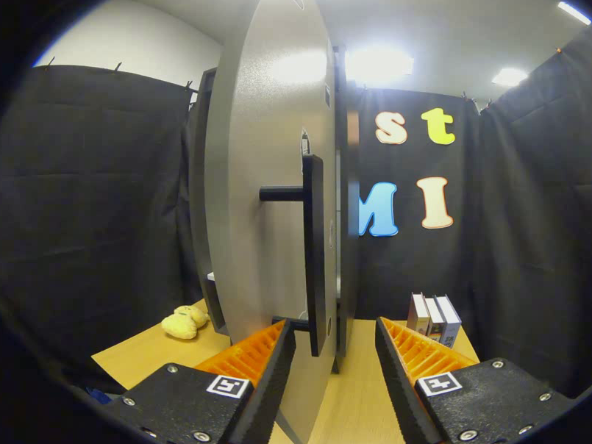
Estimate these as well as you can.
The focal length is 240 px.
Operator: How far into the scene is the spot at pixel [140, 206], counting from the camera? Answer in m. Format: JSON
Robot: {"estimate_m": 1.009}
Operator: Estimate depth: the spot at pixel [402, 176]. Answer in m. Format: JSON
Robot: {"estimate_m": 1.045}
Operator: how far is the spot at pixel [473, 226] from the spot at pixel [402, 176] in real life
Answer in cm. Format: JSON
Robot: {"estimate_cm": 45.2}
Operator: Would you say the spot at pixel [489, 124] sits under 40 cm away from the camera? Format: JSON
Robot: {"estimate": false}
